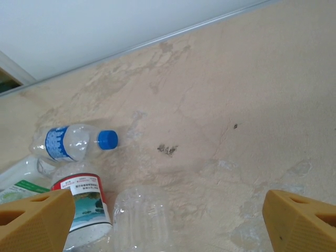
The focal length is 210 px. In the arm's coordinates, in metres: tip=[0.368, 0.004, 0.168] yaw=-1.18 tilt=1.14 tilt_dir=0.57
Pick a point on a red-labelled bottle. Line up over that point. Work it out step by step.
Red-labelled bottle: at (84, 209)
Going straight down, the gripper lands at: (224, 242)
Offset right in the image ≈ -0.142 m
Offset up in the image ≈ 0.033 m
Image right, in the arm's axes = (cos(yaw), sin(yaw)) = (cos(-1.18), sin(-1.18)) = (0.381, -0.925)
Image up, in the arm's axes = (-sin(yaw), cos(yaw)) = (0.925, 0.381)
Move = offset right × image right + offset up × image up = -0.142 × (0.381, -0.925) + 0.033 × (0.925, 0.381) = (-0.024, 0.144) m
New position = tip + move = (0.368, 0.004) + (-0.024, 0.144) = (0.344, 0.148) m
Length of the move = √((-0.024)² + 0.144²) = 0.146 m
Lined up before moving (within 0.02 m)? 0.146 ≥ 0.02, so no
